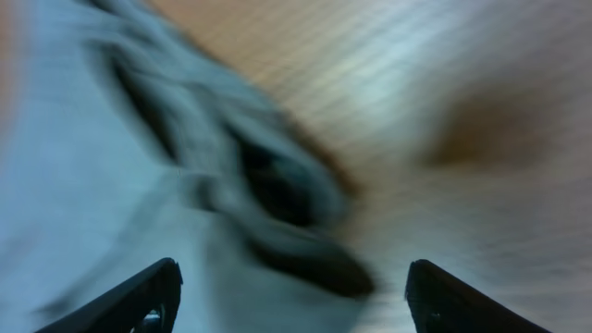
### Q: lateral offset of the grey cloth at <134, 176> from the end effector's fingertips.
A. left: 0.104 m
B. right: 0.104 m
A

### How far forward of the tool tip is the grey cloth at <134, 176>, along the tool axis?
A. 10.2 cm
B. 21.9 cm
A

